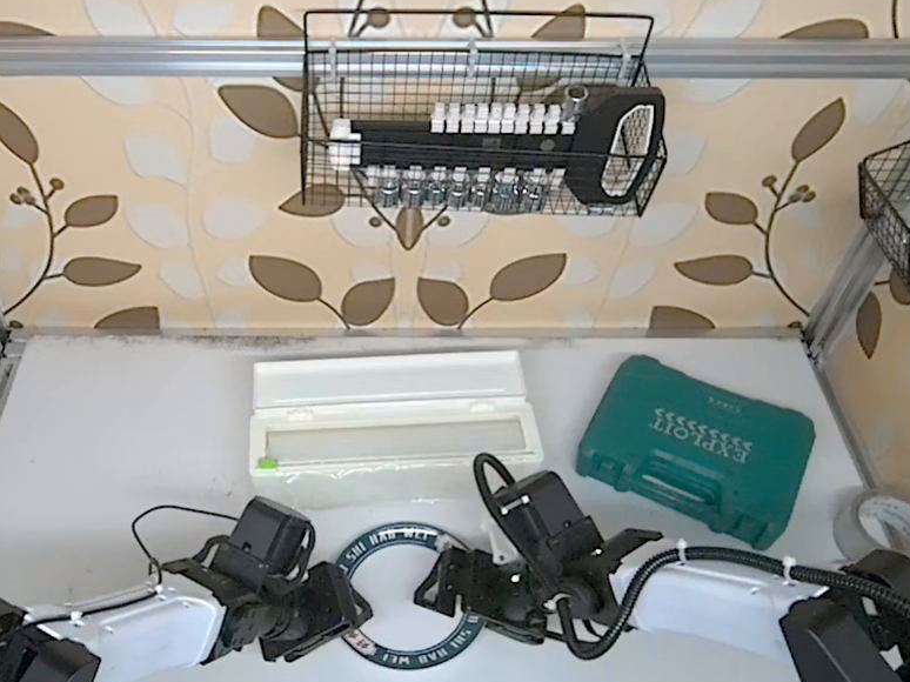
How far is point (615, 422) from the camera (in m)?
1.078
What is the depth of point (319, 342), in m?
1.228
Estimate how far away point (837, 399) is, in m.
1.220
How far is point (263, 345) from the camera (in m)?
1.224
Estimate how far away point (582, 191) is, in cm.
89.5
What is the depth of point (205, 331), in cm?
126.0
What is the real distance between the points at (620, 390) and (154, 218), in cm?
64.3
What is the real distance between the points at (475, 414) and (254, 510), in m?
0.390
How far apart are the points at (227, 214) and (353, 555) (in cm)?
46.5
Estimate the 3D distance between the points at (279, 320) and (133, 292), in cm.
20.7
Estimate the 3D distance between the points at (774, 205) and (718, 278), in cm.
12.0
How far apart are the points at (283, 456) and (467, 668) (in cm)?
31.1
